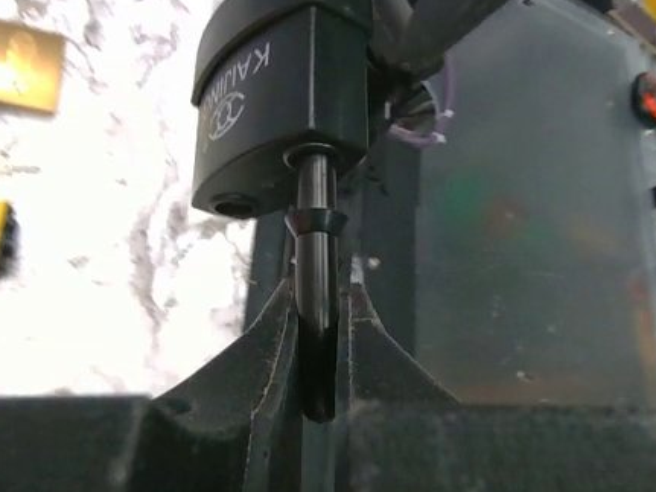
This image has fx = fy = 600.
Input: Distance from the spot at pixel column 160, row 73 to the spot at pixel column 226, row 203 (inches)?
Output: 15.3in
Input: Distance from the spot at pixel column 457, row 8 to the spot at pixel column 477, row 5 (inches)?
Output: 0.2in
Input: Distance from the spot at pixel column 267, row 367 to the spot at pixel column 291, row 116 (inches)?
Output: 2.0in
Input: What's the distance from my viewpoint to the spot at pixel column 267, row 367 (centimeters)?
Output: 9.3cm
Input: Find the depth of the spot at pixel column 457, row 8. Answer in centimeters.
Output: 15.8cm
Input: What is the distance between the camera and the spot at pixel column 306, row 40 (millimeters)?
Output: 121mm
